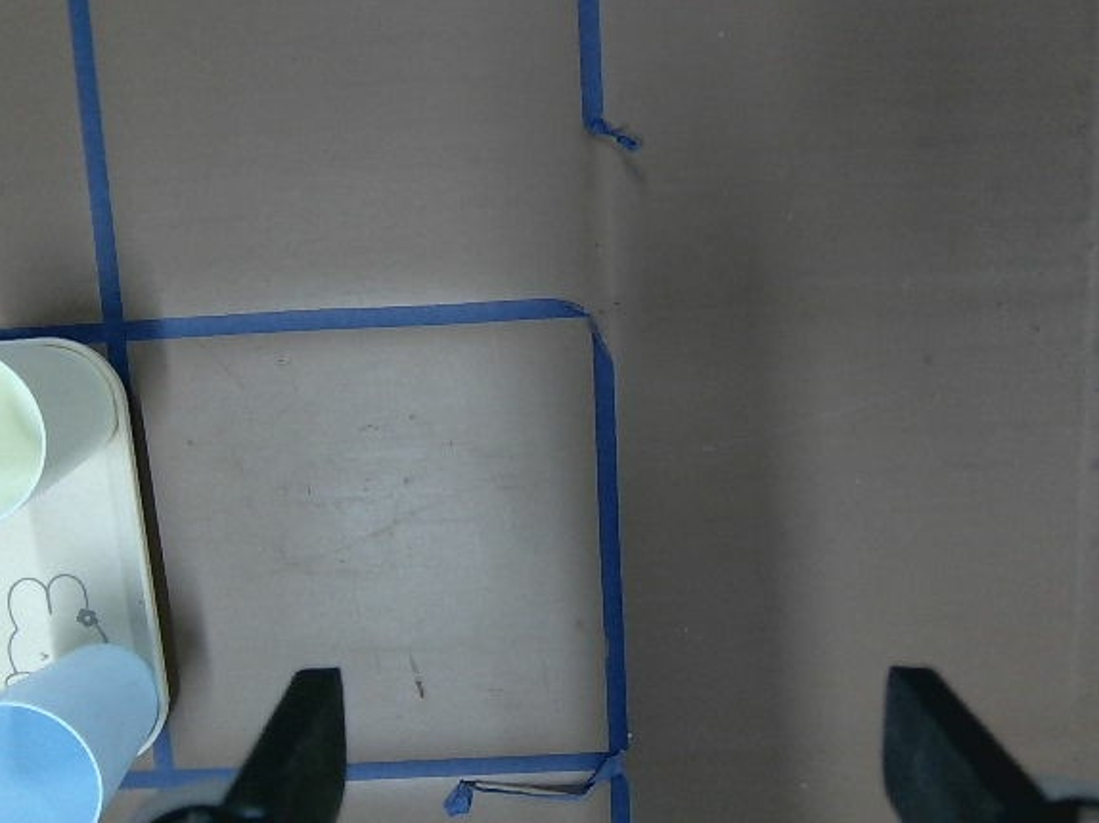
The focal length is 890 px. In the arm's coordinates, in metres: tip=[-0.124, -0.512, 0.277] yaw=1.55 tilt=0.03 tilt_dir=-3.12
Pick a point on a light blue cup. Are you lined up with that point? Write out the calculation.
Light blue cup: at (44, 751)
Where the gripper would land: (584, 434)
Error right in the image ≈ -0.273 m
Error up in the image ≈ -0.152 m
Image right, in the arm's axes = (cos(yaw), sin(yaw)) = (cos(1.55), sin(1.55)) = (0.021, 1.000)
Image up, in the arm's axes = (-sin(yaw), cos(yaw)) = (-1.000, 0.021)
Move = error right × image right + error up × image up = -0.273 × (0.021, 1.000) + (-0.152) × (-1.000, 0.021) = (0.146, -0.276) m
New position = tip + move = (-0.124, -0.512) + (0.146, -0.276) = (0.022, -0.788) m
Distance to move = √(0.146² + (-0.276)²) = 0.312 m
Lined up (within 0.02 m)? 0.312 ≥ 0.02, so no
